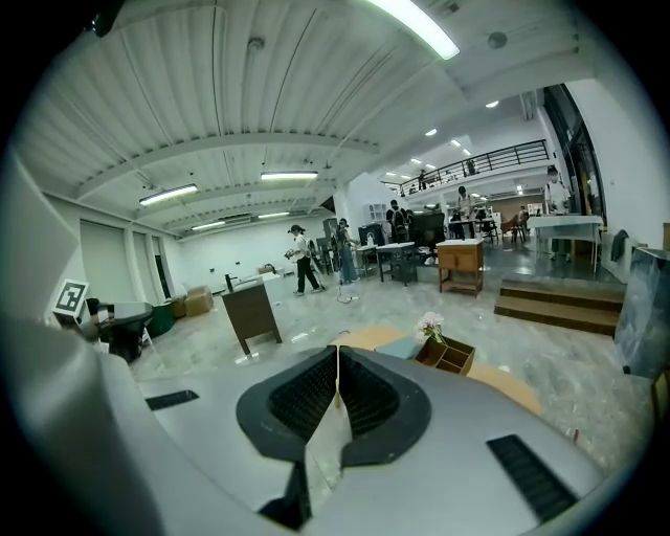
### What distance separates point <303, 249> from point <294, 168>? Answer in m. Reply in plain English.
Looks like 1.88 metres.

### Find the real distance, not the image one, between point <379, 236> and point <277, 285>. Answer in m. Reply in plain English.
The distance is about 2.82 metres.

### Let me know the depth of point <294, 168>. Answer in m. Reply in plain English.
3.14 metres or so.

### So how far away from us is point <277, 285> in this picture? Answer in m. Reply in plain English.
I'd say 3.17 metres.

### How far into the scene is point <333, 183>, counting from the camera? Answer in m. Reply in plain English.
Roughly 4.32 metres from the viewpoint.

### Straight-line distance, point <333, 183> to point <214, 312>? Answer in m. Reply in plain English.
Straight line: 4.79 metres.

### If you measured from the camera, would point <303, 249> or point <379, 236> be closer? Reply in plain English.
Point <303, 249> is the nearer one.

